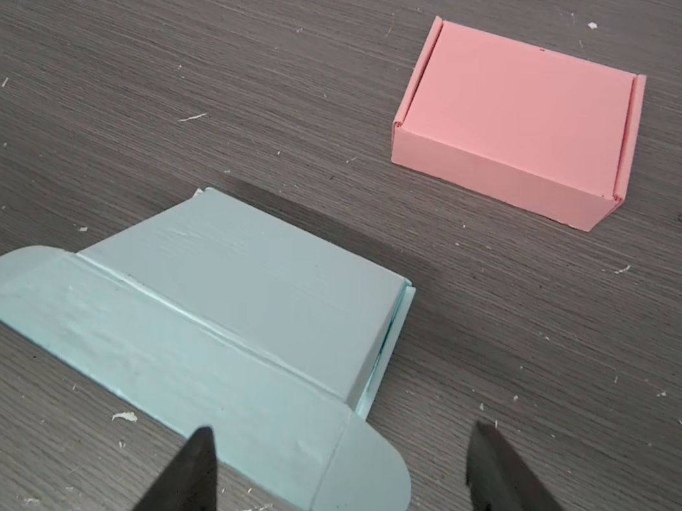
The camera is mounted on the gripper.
the closed pink box @ (512, 120) left/right from fingers:
Right 4 in.
camera-to-closed pink box @ (512, 120) distance:
12 in.
